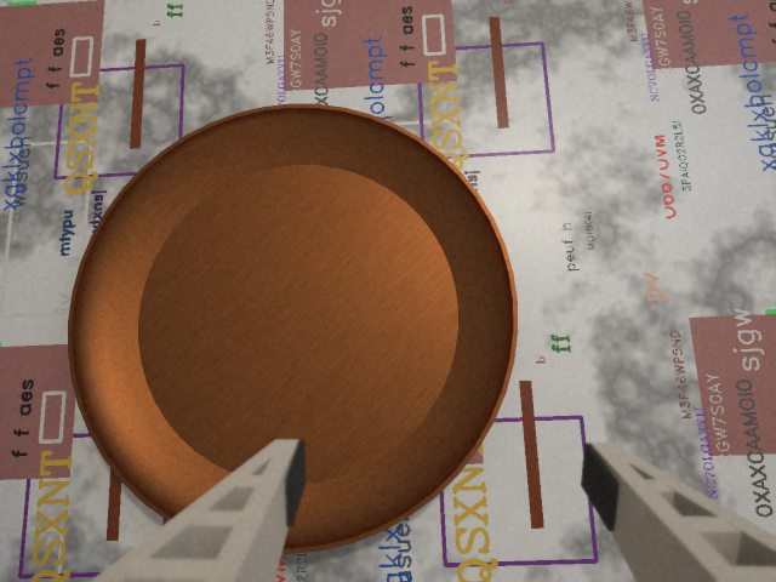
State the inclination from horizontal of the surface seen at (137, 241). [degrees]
about 24 degrees
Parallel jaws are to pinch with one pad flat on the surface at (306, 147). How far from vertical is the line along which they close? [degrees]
about 22 degrees
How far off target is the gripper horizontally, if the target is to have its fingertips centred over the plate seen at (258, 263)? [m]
about 0.076 meters
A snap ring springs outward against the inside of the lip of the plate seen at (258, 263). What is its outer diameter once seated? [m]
about 0.188 meters
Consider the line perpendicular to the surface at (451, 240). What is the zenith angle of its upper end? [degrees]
about 21 degrees
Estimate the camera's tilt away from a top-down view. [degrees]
about 11 degrees
